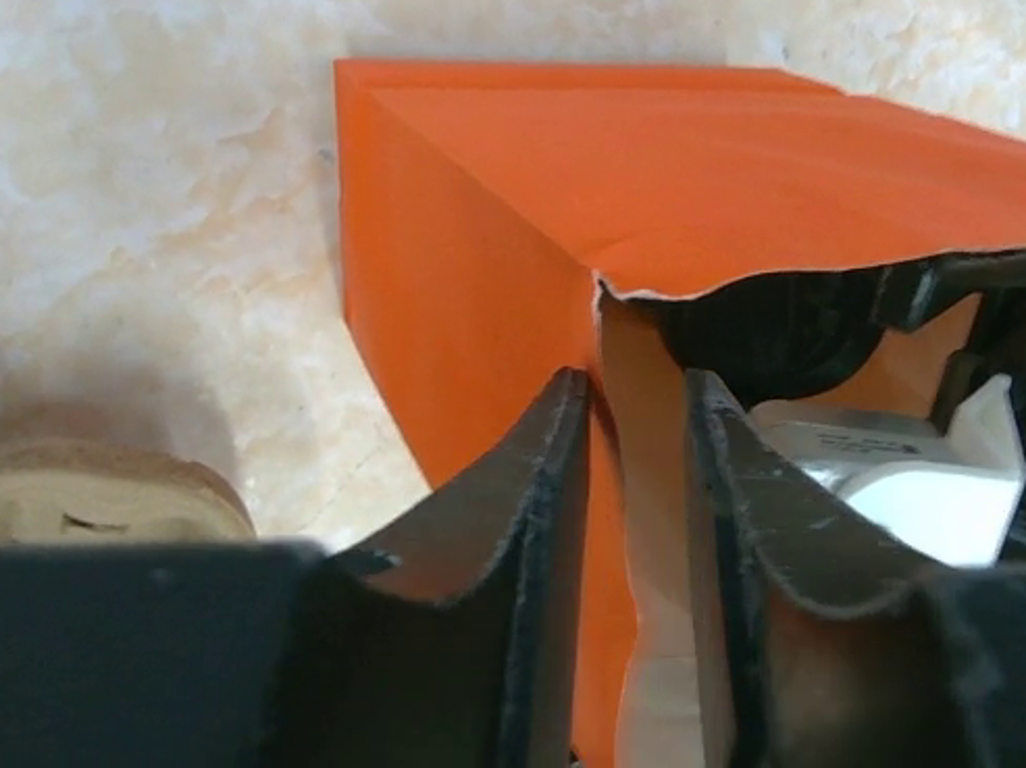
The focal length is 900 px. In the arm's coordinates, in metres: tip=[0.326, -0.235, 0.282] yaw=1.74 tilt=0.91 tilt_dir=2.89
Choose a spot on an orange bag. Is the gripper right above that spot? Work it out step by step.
Orange bag: at (531, 200)
Spot straight below the gripper: (354, 279)
Gap right in the picture ≈ -0.002 m
Gap up in the picture ≈ 0.031 m
Picture right, in the arm's axes = (cos(yaw), sin(yaw)) = (cos(1.74), sin(1.74)) = (-0.168, 0.986)
Picture up, in the arm's axes = (-sin(yaw), cos(yaw)) = (-0.986, -0.168)
Move = gap right × picture right + gap up × picture up = -0.002 × (-0.168, 0.986) + 0.031 × (-0.986, -0.168) = (-0.030, -0.007) m
New position = tip + move = (0.326, -0.235) + (-0.030, -0.007) = (0.296, -0.242) m
Distance to move = √((-0.030)² + (-0.007)²) = 0.031 m
Lined up (within 0.02 m)? 0.031 ≥ 0.02, so no
